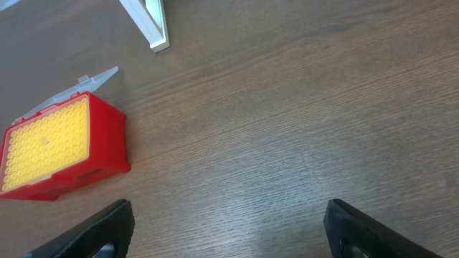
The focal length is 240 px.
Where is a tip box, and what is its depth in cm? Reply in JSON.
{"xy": [58, 146], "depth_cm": 24.6}
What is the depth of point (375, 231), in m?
0.068
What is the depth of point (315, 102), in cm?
24.1
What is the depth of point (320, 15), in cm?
27.8
